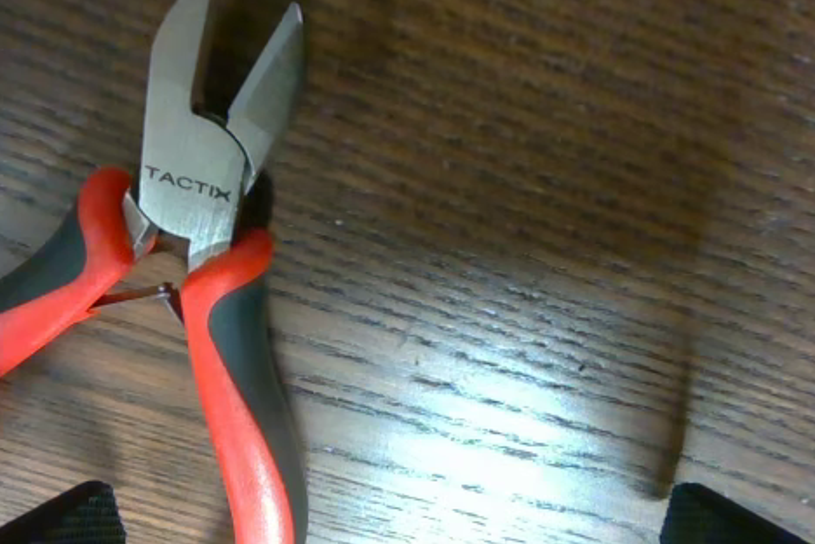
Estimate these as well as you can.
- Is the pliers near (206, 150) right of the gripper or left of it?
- Left.
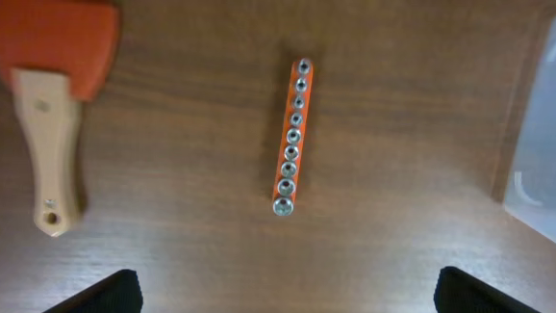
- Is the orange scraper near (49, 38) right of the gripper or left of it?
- Left.
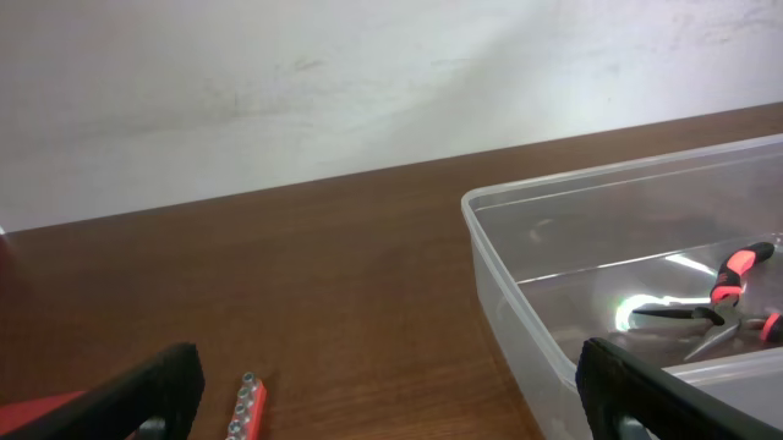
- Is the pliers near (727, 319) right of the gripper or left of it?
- Right.
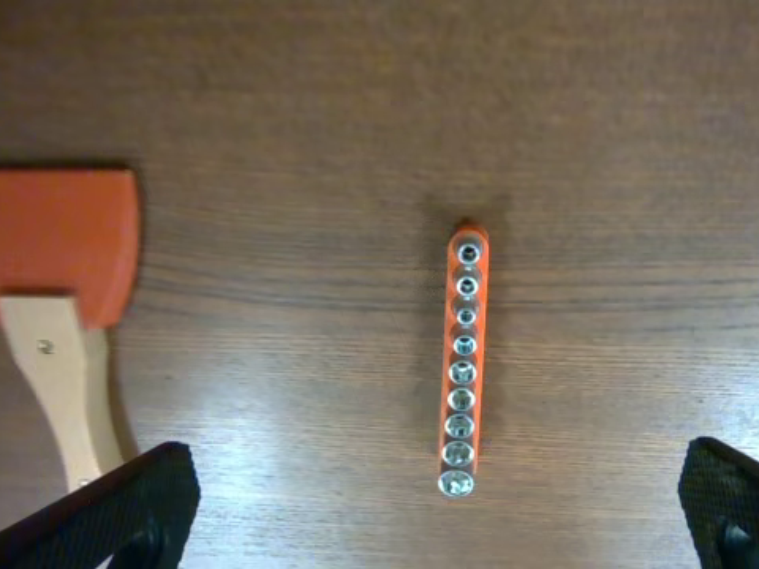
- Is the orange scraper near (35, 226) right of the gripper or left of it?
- Left.
